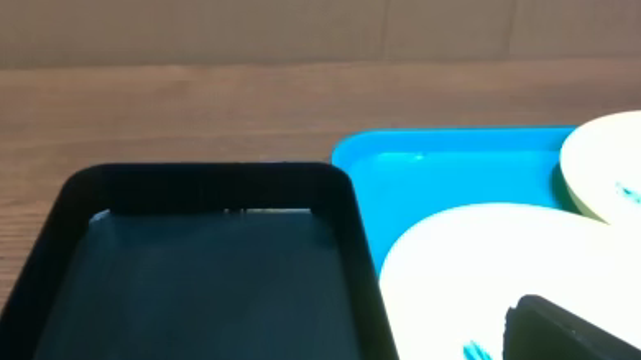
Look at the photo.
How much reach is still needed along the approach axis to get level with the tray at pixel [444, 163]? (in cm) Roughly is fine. 30 cm
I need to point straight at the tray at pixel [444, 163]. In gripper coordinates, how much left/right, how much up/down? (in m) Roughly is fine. 0.16 m right, then 0.14 m down
